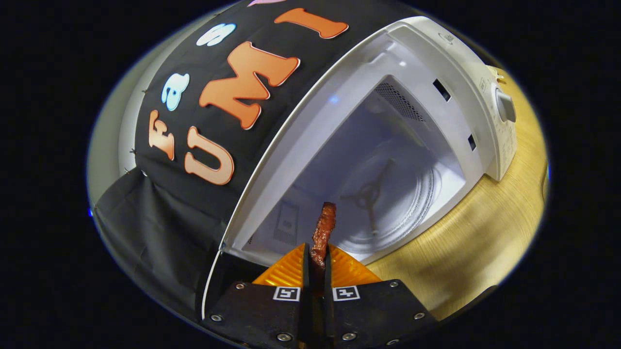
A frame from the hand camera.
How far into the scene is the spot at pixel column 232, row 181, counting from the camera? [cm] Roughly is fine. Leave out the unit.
69

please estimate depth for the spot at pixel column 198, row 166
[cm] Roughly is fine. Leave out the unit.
63

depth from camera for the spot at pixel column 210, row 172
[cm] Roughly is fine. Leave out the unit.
66

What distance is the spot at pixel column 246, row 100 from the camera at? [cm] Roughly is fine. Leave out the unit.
46

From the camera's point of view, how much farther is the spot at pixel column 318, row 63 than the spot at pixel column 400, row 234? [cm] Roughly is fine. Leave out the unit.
18

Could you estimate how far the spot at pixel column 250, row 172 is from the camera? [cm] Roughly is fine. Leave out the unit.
66

